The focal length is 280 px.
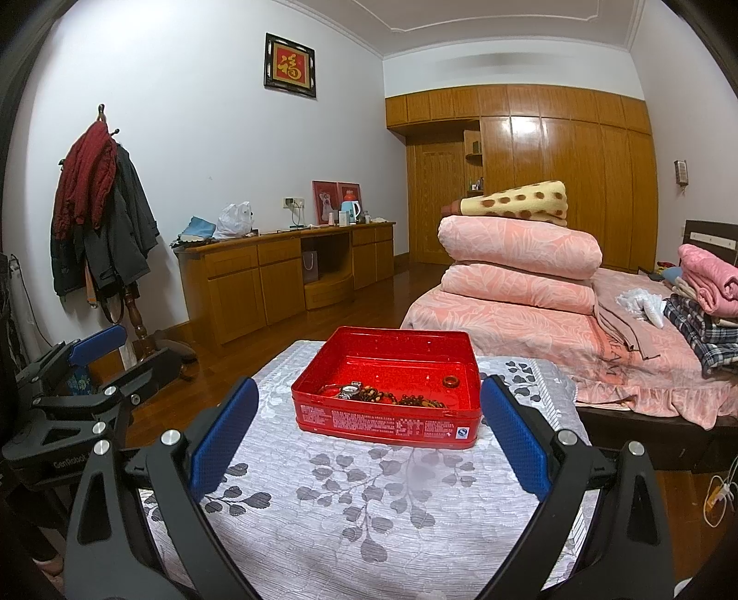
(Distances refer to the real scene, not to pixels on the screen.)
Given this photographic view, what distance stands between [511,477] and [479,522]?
7.6 cm

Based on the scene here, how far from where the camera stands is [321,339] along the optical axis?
5.721 ft

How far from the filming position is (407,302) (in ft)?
7.98

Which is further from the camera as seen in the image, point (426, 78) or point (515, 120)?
point (426, 78)

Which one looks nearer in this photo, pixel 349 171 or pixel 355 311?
pixel 355 311

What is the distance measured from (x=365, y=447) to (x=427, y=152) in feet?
13.83

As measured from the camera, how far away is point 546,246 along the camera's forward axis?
0.83 metres

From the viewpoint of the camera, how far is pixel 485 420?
36.1 centimetres

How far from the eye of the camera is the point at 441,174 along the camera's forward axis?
3680 mm

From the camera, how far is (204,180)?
1650 mm

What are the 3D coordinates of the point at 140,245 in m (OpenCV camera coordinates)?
(-1.279, -0.321, 1.172)

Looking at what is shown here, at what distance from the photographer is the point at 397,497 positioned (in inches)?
9.95

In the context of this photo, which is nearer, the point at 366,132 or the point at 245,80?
the point at 245,80

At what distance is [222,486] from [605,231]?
3.63 m

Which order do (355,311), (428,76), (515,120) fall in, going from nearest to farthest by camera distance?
(355,311) < (515,120) < (428,76)

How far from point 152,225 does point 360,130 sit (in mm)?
2622

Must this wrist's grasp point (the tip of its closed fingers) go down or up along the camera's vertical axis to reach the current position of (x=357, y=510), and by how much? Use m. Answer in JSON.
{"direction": "down", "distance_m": 0.179}

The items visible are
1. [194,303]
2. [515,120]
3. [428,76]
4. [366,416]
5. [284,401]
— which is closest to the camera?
[366,416]

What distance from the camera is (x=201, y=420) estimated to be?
7.0cm

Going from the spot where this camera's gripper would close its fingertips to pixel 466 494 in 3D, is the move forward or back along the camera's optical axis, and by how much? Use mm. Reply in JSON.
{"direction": "forward", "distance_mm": 115}

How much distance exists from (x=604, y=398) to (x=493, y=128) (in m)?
3.22

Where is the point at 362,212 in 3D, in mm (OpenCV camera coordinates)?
(-76, -887, 2693)

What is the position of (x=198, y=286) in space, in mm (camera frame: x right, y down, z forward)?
(-1053, -99, 1509)

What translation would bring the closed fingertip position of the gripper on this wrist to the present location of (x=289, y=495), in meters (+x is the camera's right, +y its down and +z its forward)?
(-0.090, 0.177, 0.124)

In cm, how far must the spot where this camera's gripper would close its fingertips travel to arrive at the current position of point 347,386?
32.8

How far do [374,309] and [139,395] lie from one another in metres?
2.17

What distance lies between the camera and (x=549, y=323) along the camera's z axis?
2.625 feet
